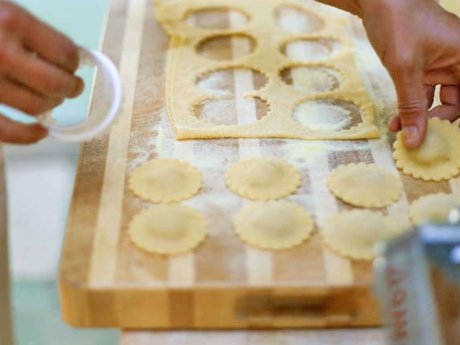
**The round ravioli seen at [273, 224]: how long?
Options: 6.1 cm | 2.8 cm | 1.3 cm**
6.1 cm

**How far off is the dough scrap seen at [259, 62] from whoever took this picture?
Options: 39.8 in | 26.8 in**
39.8 in

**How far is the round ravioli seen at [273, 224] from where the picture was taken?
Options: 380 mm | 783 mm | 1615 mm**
783 mm

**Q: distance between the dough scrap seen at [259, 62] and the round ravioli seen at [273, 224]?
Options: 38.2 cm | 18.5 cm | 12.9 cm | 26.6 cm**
26.6 cm

